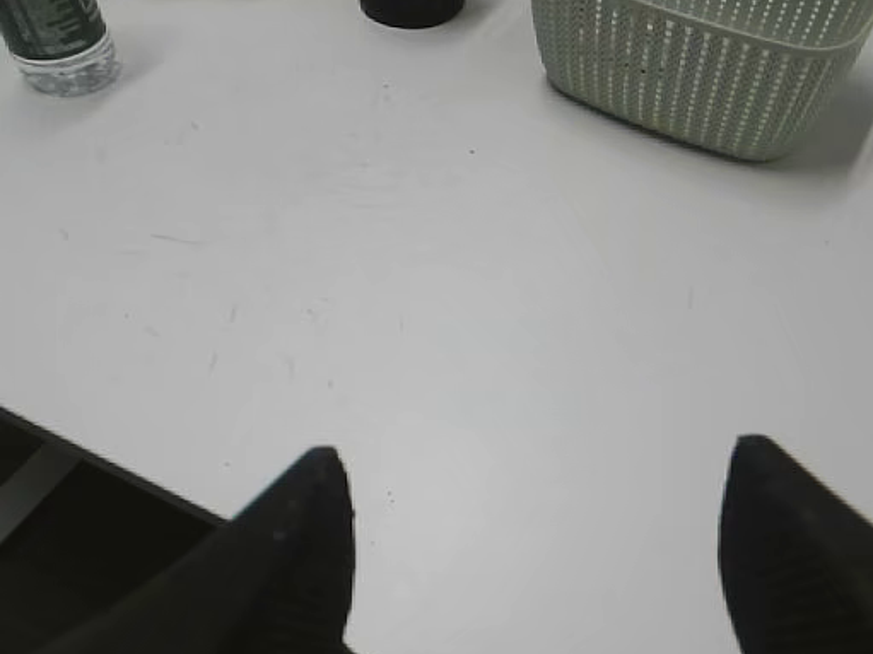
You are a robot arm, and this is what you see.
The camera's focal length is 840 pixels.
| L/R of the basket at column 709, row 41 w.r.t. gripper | right |
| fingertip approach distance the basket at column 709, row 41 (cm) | 37.9 |
